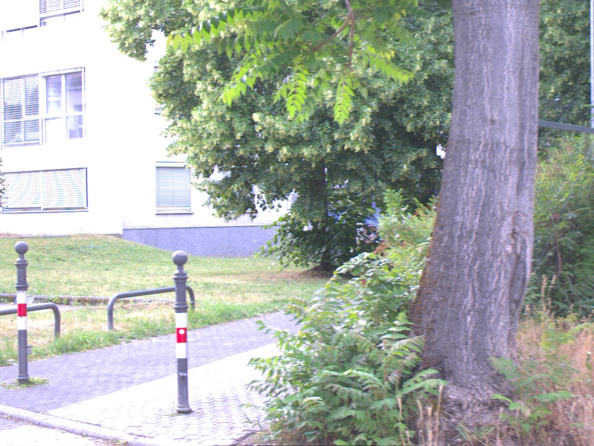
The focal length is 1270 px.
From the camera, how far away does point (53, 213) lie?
40.9m

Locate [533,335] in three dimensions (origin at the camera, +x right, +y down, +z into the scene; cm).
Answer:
(147, 69, 788)

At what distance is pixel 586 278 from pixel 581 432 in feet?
9.00

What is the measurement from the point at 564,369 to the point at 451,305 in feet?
2.41

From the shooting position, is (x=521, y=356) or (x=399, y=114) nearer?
(x=521, y=356)

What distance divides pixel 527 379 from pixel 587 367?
2.07ft

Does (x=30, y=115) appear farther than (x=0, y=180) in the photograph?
Yes

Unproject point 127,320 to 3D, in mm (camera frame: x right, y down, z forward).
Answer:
(-1890, 1074, 14191)

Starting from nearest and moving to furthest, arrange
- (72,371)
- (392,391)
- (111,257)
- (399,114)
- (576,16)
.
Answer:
(392,391) → (72,371) → (576,16) → (399,114) → (111,257)

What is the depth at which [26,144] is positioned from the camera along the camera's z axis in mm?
41920

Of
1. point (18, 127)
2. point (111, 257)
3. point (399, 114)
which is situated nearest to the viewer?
point (399, 114)

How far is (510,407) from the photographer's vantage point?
6434 millimetres

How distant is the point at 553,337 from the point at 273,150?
15.1 meters

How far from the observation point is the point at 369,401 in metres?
6.65

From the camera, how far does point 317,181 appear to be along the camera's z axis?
22.8m

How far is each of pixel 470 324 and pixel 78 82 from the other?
114 feet

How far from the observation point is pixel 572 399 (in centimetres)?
674

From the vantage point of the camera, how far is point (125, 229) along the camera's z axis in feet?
127

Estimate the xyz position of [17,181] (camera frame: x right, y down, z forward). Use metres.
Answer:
(-9.22, -1.36, 41.96)

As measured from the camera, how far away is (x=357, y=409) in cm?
681

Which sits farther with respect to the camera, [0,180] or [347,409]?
[0,180]

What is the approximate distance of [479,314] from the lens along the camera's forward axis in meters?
6.76

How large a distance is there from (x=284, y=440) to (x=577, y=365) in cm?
167
